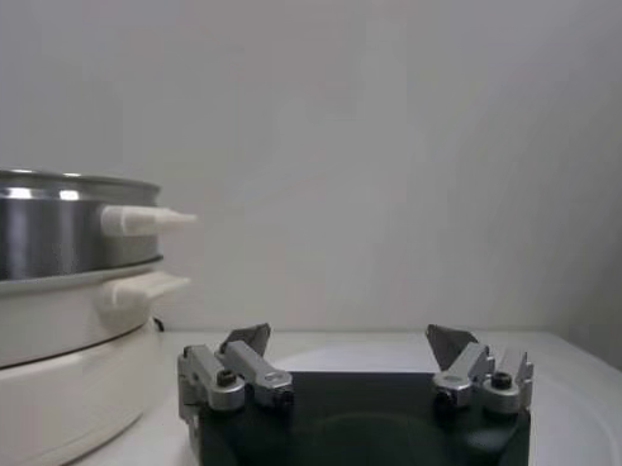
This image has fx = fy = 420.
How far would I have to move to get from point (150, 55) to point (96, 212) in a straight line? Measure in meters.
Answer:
approx. 0.464 m
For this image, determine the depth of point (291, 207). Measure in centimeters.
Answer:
approx. 69.0 cm
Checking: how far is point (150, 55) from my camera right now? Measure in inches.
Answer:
approx. 27.1 in
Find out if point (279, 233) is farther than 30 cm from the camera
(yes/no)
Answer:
yes
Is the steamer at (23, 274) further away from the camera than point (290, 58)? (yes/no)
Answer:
no
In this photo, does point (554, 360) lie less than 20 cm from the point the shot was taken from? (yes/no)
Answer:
no
